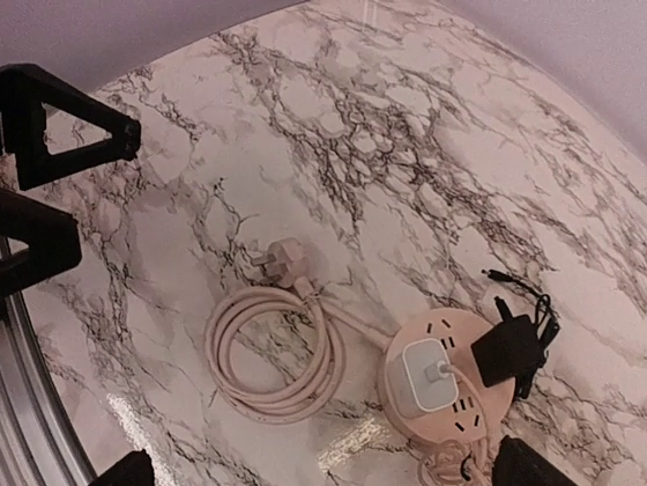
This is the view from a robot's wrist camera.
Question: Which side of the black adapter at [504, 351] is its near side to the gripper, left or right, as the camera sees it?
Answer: left

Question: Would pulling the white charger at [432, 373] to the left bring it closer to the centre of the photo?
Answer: yes

